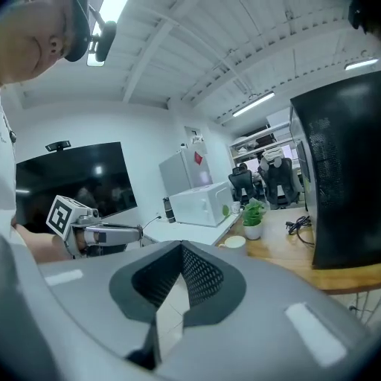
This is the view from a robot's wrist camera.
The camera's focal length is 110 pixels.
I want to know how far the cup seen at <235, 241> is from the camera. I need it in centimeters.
around 40.3 cm
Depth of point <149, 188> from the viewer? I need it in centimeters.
around 155.2 cm
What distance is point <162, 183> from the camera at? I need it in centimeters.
around 170.4 cm
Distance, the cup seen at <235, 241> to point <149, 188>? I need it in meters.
around 1.403 m
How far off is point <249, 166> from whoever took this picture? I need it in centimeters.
around 277.7 cm
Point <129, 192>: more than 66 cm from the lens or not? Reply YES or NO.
YES
